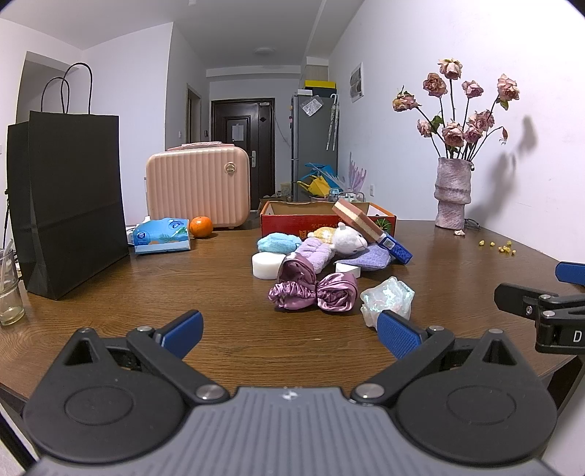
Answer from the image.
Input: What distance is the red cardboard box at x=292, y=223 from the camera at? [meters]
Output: 0.633 meters from the camera.
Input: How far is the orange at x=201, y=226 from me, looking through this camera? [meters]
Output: It's roughly 0.686 meters from the lens.
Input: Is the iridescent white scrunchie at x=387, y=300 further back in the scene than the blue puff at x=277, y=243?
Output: nope
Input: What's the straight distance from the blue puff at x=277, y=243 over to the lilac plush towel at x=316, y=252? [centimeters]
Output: Just about 7.1 centimeters.
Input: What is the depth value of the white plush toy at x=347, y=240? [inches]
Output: Roughly 18.2 inches.
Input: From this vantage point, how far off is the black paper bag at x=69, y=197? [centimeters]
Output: Approximately 36.7 centimeters.
